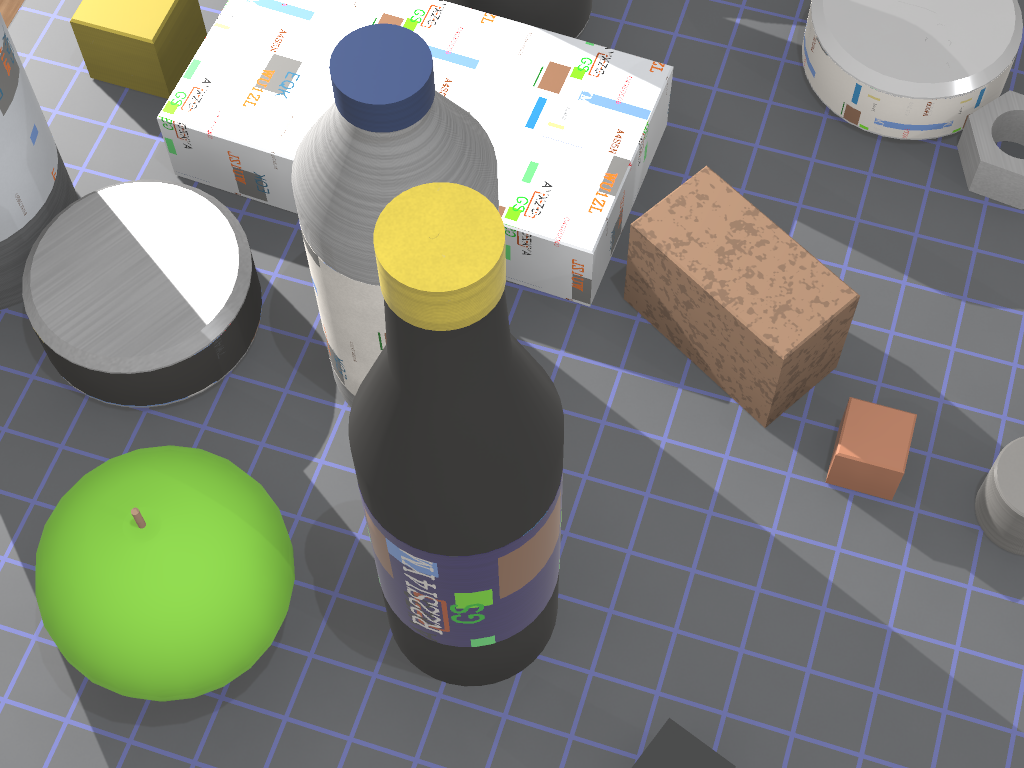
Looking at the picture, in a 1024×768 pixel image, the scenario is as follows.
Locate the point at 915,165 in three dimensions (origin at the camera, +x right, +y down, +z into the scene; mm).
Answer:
(164, -89, 661)

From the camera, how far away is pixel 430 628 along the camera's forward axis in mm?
514

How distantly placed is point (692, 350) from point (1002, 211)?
14.5 cm

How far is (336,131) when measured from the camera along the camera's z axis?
0.488 meters

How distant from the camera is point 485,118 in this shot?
24.66 inches

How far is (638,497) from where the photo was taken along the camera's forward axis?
1.939ft

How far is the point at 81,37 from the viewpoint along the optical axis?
66.2 cm

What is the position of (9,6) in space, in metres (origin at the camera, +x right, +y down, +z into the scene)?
(-0.467, -0.351, 1.510)

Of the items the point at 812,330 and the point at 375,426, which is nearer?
the point at 375,426

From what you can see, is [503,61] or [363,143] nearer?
[363,143]

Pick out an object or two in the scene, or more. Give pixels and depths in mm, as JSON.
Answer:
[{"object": "bottle", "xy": [458, 447], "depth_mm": 418}]

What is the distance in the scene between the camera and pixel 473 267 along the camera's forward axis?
0.365m

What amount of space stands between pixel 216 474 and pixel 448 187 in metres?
0.183

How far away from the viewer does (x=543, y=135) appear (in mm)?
622

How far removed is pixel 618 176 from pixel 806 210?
8.7cm

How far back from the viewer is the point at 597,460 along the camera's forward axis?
0.598m

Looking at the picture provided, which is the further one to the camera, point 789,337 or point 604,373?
point 604,373

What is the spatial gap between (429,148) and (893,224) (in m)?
0.239
